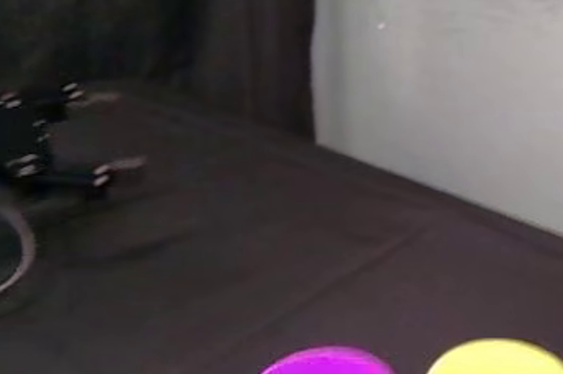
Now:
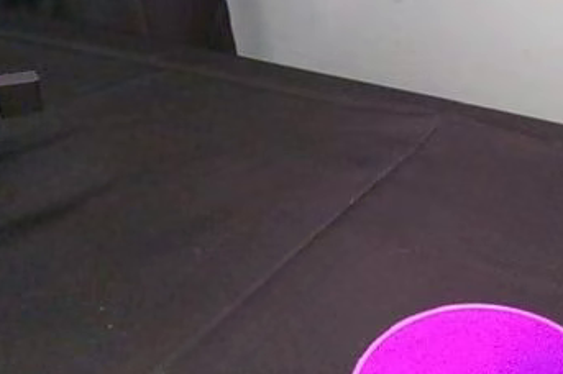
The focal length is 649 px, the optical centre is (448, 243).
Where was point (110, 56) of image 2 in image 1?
[212, 130]
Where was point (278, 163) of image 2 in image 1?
[306, 233]
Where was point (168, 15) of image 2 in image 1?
[268, 93]
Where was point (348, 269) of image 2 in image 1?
[328, 321]
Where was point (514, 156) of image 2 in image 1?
[487, 249]
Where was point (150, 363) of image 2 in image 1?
[176, 366]
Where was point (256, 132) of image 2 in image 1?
[299, 206]
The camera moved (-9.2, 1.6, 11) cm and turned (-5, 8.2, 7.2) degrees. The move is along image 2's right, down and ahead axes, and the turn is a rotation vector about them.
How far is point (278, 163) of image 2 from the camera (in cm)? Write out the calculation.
Match in image 1: (306, 233)
Lens distortion: small
With the camera's turn undone = (306, 233) rotated by (5, -8.2, -7.2) degrees = (200, 199)
Parallax in x = 200 - 278 = -78 px
Pixels from centre = 200 - 448 = -248 px
Depth = (focal length * move right - pixels from centre * move ahead) / parallax = (649 * (-9.2) - (-248) * 11) / (-78) = (-5970.8 - (-2728)) / (-78) = -3242.8 / (-78) = 41.6 cm
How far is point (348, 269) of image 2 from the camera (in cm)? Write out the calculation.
Match in image 1: (328, 321)
Lens distortion: small
With the camera's turn undone = (328, 321) rotated by (5, -8.2, -7.2) degrees = (238, 287)
Parallax in x = 238 - 348 = -110 px
Pixels from centre = 238 - 448 = -210 px
Depth = (focal length * move right - pixels from centre * move ahead) / parallax = (649 * (-9.2) - (-210) * 11) / (-110) = (-5970.8 - (-2310)) / (-110) = -3660.8 / (-110) = 33.3 cm
